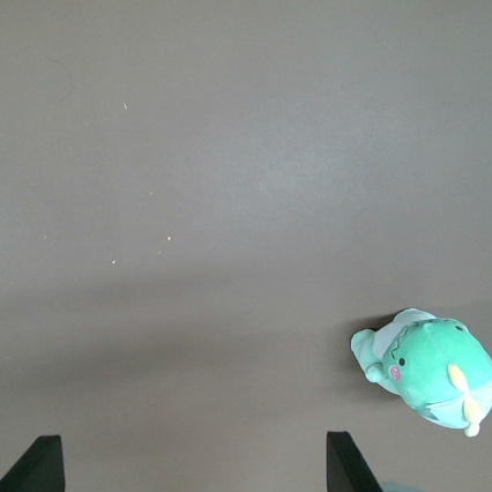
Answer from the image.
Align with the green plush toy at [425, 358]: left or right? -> right
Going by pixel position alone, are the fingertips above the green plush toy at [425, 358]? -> no
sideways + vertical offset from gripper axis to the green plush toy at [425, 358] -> 212 mm to the right, 51 mm down
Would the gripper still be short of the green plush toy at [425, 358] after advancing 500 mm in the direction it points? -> no
